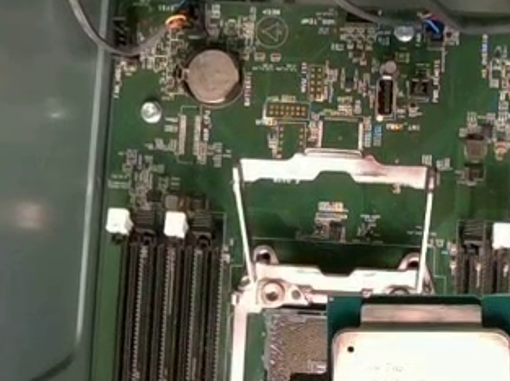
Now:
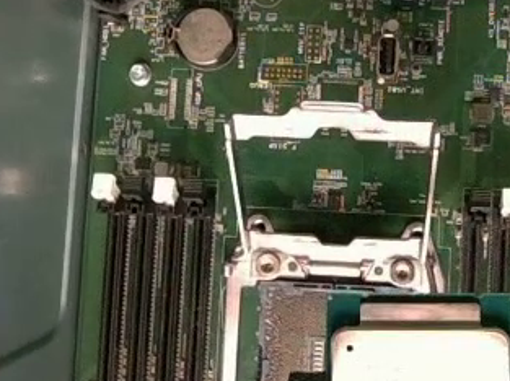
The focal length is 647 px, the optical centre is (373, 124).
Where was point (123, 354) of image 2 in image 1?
[135, 377]
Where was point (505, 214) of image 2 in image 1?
[497, 246]
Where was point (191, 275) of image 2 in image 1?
[200, 303]
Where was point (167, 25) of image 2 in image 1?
[176, 65]
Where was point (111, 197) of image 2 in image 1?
[125, 230]
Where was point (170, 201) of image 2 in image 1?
[180, 234]
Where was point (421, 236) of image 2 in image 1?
[417, 266]
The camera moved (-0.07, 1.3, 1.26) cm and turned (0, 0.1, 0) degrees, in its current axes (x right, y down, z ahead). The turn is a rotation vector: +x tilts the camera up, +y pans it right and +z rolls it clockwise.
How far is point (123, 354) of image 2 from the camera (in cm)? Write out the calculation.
Match in image 1: (135, 377)
Lens distortion: small
With the camera's turn undone = (135, 377) rotated by (0, -0.1, 0) degrees = (134, 377)
Parallax in y = 377 − 354 = 23 px
Pixels from centre = 377 − 124 = 253 px
Depth = (focal length × move down − pixels from centre × move ahead) ÷ parallax = (647 × 1.3 − 253 × 1.26) ÷ 23 = (841.1 − 318.78) ÷ 23 = 522.32 ÷ 23 = 22.7 cm
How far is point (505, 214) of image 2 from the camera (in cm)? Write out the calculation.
Match in image 1: (497, 246)
Lens distortion: small
With the camera's turn undone = (497, 246) rotated by (0, -0.1, 0) degrees = (496, 246)
Parallax in y = 246 − 214 = 32 px
Pixels from centre = 246 − 124 = 122 px
Depth = (focal length × move down − pixels from centre × move ahead) ÷ parallax = (647 × 1.3 − 122 × 1.26) ÷ 32 = (841.1 − 153.72) ÷ 32 = 687.38 ÷ 32 = 21.5 cm
